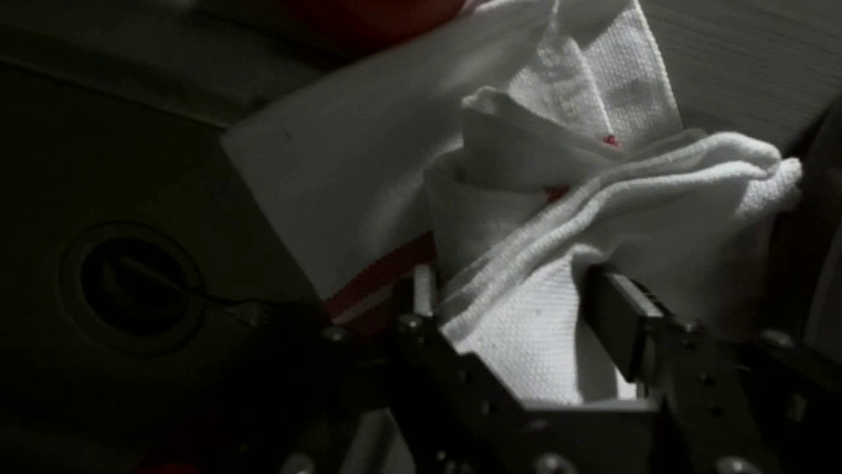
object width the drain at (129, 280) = 11 centimetres
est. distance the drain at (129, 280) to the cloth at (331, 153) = 31 centimetres
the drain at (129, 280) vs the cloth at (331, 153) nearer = the cloth
